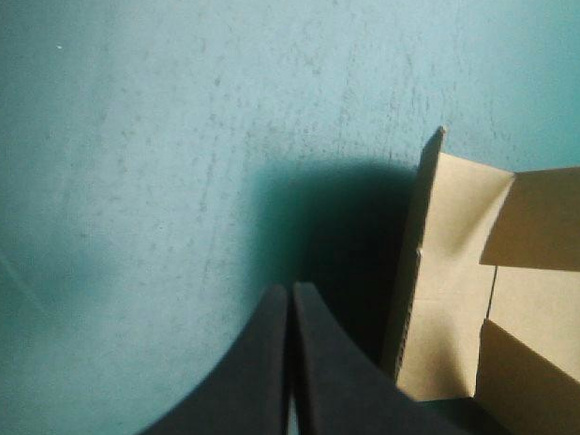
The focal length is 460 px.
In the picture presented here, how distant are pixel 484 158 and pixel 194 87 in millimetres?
259

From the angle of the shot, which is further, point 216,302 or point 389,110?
point 389,110

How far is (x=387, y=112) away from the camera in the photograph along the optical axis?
1.108ft

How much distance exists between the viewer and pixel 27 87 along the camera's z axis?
216mm

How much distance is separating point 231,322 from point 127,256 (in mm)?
71

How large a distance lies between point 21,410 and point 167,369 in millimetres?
67

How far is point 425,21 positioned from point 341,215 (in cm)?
17.5

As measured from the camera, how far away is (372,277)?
12.87 inches

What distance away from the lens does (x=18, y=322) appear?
21.4 cm

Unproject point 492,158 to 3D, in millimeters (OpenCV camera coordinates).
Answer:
(174, -51, 401)

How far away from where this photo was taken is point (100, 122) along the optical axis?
0.765 ft

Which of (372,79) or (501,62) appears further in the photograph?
(501,62)

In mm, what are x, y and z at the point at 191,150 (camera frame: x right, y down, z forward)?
(-55, -38, 258)

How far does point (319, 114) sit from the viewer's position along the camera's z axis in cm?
30.5

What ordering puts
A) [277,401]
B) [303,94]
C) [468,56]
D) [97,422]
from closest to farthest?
[277,401]
[97,422]
[303,94]
[468,56]

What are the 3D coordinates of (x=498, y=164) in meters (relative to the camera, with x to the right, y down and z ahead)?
(0.181, -0.046, 0.406)

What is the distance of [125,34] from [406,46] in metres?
0.208

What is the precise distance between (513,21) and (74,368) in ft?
1.450

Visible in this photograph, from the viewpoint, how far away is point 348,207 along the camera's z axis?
317 millimetres

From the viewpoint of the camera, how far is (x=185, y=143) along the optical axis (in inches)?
10.08

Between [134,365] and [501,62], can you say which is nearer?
[134,365]

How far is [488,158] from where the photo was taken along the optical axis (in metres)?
0.398

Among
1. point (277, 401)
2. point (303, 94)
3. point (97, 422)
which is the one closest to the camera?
point (277, 401)
